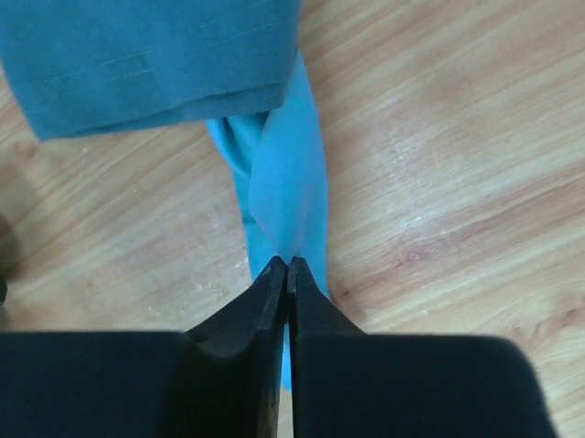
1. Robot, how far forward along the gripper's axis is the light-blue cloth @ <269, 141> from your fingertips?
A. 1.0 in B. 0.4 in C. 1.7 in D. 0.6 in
A
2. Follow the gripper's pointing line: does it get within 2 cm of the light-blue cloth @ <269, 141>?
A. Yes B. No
B
